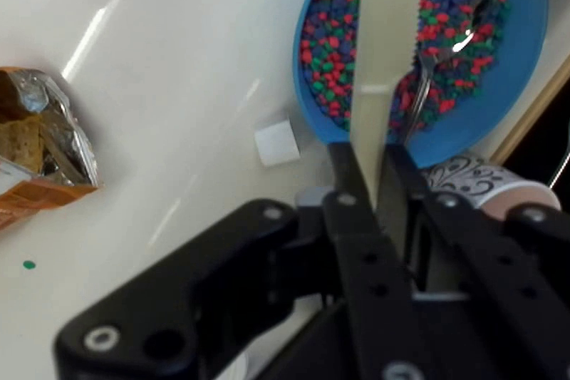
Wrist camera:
Q1. From this photo, how wide is the small white block?
A1. 2.9 cm

Q2. I want the one farther from the camera, the small white block or the metal spoon.
A2. the small white block

Q3. Give me the depth of the blue bowl.
A3. 32.1 cm

